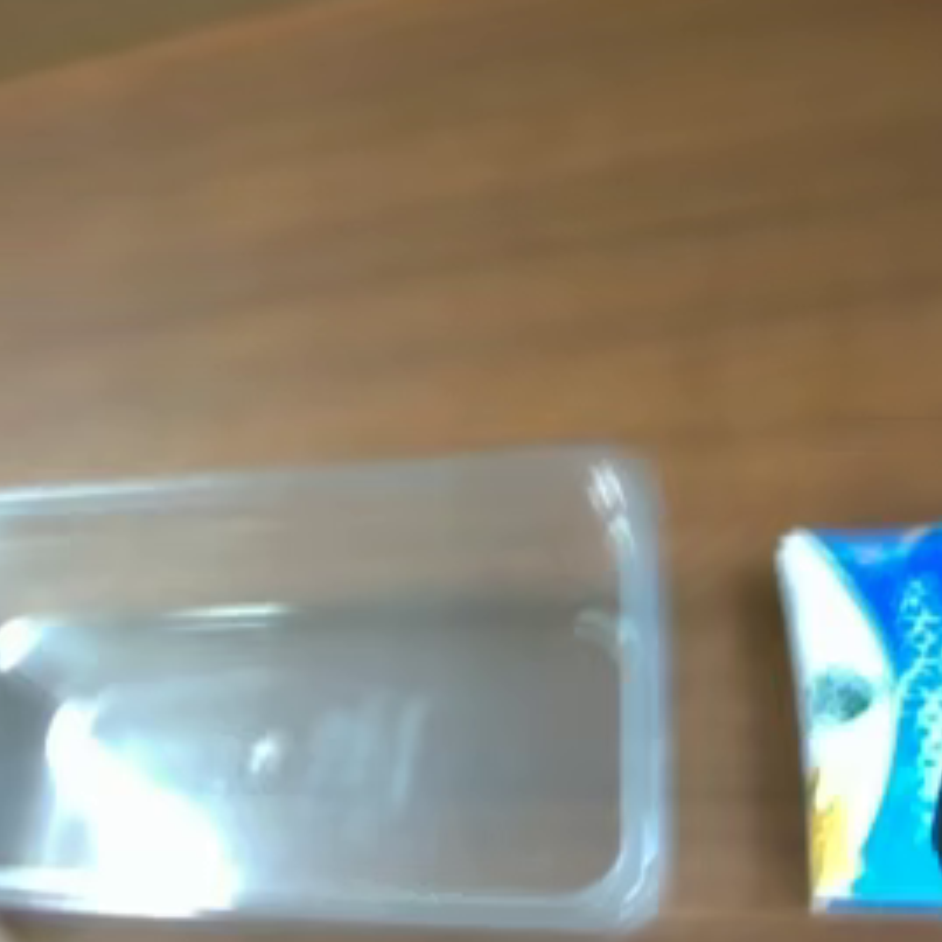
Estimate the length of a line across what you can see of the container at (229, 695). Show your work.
Physical span ≈ 15.1 cm
Opposite edges: (206, 478), (206, 915)
Span in pixels = 915 − 478 = 437 px
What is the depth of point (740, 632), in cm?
39.8
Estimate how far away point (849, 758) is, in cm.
33.5
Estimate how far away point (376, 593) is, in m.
0.449
